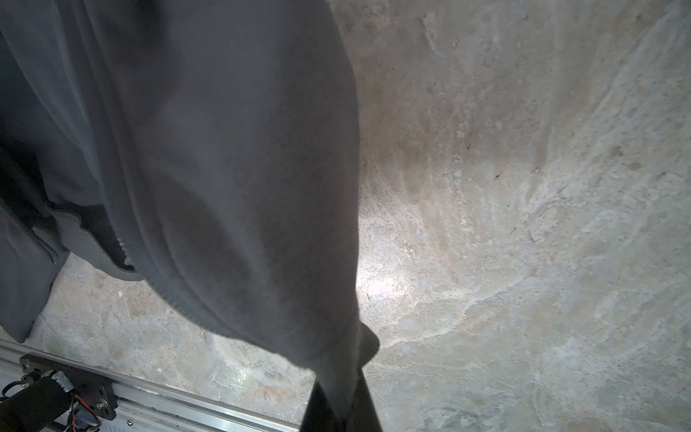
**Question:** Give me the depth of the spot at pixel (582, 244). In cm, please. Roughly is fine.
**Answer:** Roughly 17 cm.

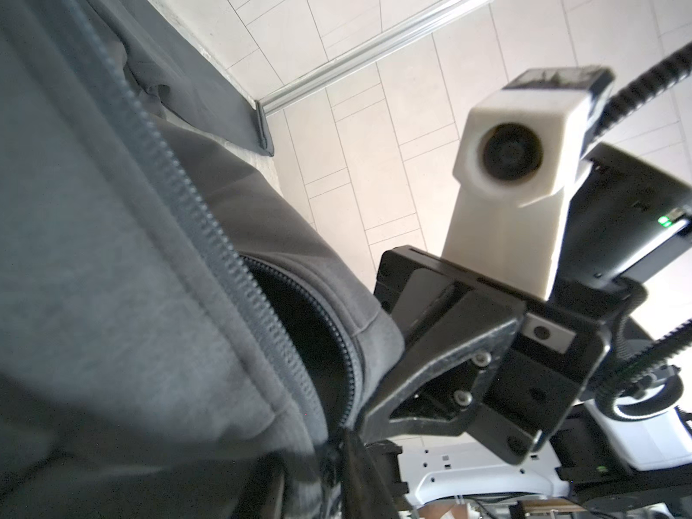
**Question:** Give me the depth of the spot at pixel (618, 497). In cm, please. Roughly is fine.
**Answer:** Roughly 34 cm.

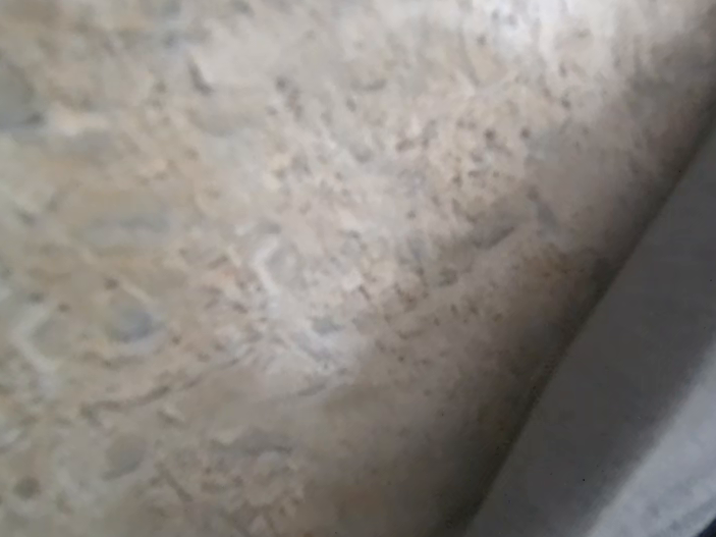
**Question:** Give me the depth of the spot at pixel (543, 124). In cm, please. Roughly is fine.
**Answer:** Roughly 7 cm.

